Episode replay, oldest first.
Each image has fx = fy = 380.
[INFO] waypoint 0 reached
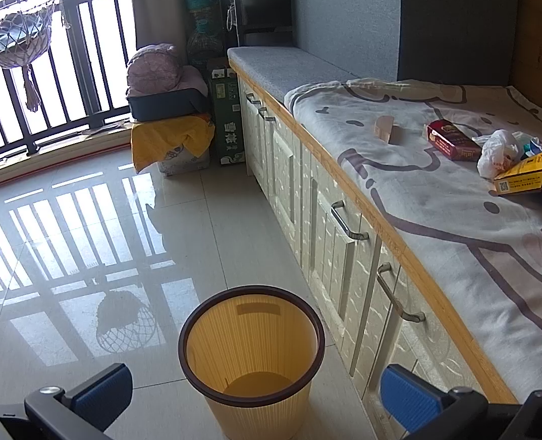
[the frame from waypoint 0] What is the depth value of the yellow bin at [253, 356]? About 80.0 centimetres
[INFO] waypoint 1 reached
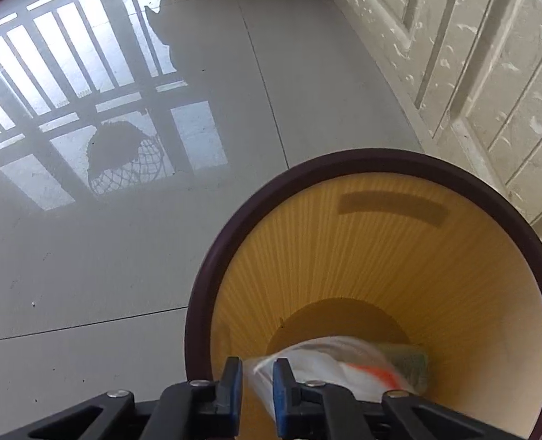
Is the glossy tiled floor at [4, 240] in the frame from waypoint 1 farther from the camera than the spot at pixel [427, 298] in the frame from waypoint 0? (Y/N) Y
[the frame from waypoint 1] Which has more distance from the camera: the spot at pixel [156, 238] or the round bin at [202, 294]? The spot at pixel [156, 238]
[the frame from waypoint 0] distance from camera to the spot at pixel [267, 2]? About 126.4 centimetres
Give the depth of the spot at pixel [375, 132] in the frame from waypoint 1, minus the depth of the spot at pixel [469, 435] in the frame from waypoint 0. 53.9 centimetres
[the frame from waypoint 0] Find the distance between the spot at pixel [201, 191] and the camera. About 155.6 centimetres
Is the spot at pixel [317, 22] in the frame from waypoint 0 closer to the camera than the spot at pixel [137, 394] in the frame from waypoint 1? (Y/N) N
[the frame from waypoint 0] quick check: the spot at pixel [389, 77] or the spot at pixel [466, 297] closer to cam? The spot at pixel [466, 297]
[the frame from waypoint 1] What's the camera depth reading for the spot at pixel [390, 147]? About 59.5 centimetres
